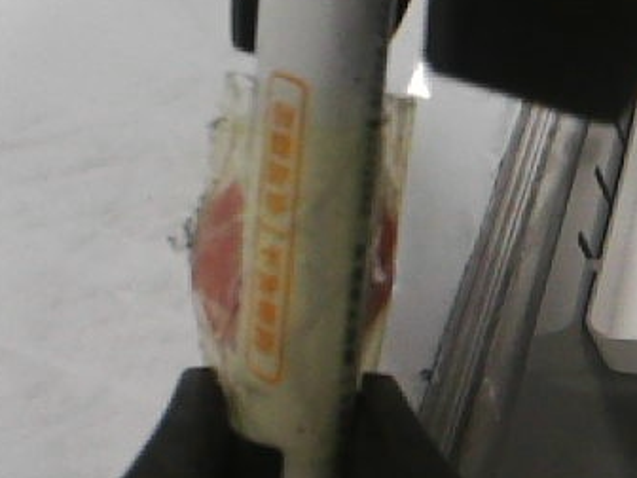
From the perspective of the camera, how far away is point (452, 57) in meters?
0.090

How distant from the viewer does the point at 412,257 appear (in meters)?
0.240

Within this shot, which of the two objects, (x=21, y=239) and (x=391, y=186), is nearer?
(x=391, y=186)

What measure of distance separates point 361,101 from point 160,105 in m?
0.162

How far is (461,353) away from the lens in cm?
22.6

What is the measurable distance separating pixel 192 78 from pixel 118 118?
0.024m

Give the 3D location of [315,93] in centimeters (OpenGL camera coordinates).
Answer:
(0.0, 1.3, -8.6)

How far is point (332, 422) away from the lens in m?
0.098

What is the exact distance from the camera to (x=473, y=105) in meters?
0.277

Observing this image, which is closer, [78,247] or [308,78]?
[308,78]

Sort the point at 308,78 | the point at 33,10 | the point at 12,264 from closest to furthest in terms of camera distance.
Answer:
the point at 308,78 < the point at 12,264 < the point at 33,10

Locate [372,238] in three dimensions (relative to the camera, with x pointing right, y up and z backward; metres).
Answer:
(0.005, 0.000, -0.095)

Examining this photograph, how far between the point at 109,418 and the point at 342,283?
0.118 metres

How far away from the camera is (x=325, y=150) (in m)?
0.088

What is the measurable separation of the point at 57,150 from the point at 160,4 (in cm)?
6.0

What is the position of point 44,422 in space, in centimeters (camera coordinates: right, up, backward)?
(-5.6, -3.7, -19.2)

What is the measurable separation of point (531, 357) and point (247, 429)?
0.144m

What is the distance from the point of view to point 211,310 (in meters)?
0.105

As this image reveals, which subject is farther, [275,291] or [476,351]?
[476,351]

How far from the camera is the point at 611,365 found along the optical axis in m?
0.412

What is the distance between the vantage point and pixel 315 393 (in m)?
0.095

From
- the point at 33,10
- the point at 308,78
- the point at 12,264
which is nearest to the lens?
the point at 308,78
